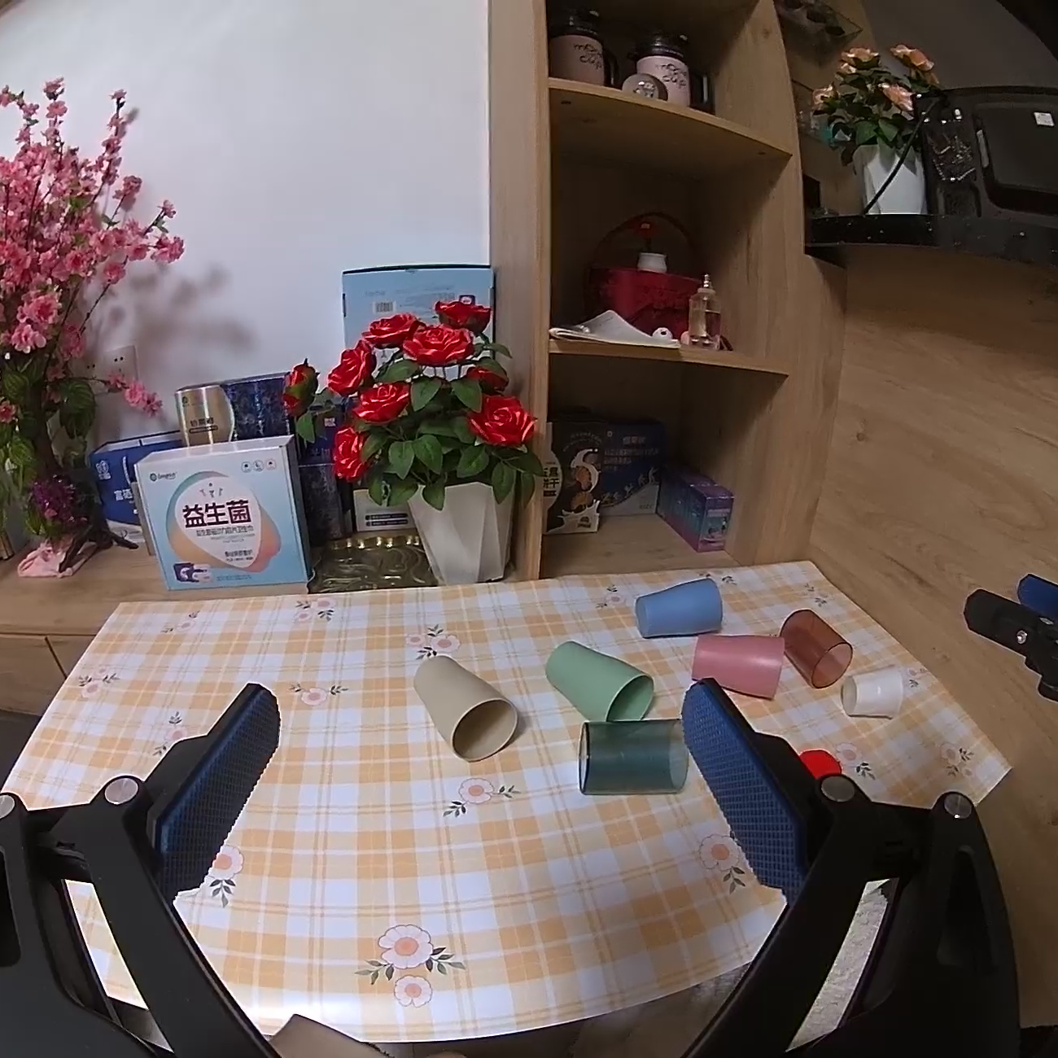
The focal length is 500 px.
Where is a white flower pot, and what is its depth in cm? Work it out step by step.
Location: (465, 538)
Opposite edges: (422, 540), (510, 526)
Size in pixels = √((510 - 422)² + (540 - 526)²) = 89 px
Physical size ≈ 13.4 cm
Depth = focal length · physical size / size in pixels = 500 · 13.4 / 89 = 75.3 cm
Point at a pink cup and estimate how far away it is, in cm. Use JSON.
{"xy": [741, 662], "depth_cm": 49.4}
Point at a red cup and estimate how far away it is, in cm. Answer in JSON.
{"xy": [817, 652], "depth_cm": 49.6}
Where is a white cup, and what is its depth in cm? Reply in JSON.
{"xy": [876, 692], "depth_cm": 42.4}
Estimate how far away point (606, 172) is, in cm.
77.5
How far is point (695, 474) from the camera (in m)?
0.956
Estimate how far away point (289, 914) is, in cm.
29.0
